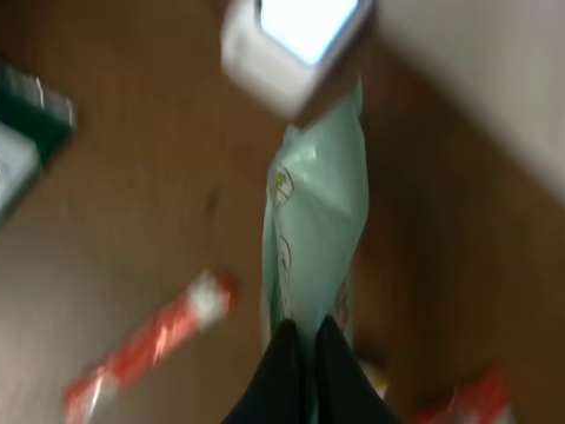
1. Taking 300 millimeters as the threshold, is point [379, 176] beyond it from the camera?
Yes.
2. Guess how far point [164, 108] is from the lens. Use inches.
Approximately 13.8 inches.
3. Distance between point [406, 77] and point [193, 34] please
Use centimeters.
Approximately 22.6 centimeters.
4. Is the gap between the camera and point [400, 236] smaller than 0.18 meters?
No.
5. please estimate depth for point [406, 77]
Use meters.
Approximately 0.410 meters.
